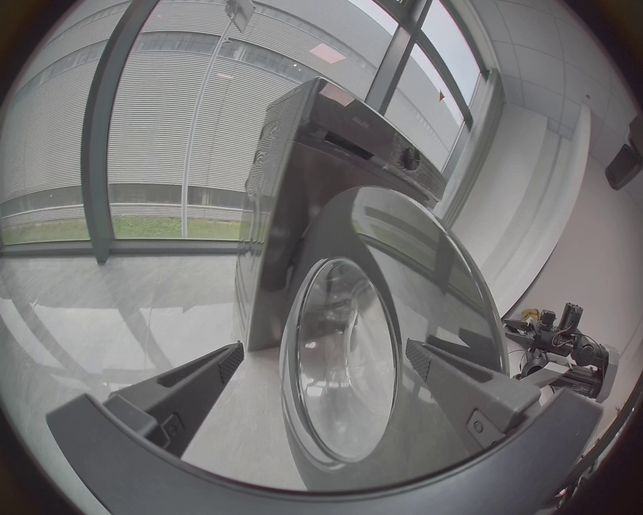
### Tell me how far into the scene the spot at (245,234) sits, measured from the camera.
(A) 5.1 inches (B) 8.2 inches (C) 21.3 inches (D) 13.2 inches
C

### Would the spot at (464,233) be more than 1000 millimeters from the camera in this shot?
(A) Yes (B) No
A

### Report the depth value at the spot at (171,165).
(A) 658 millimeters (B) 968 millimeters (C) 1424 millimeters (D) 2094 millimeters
A

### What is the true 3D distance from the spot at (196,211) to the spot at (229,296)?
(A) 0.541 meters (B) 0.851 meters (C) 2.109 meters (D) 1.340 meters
A

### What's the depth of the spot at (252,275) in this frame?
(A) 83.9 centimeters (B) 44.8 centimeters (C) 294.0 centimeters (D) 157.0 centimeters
B

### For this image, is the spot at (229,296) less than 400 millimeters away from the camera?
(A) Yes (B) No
B

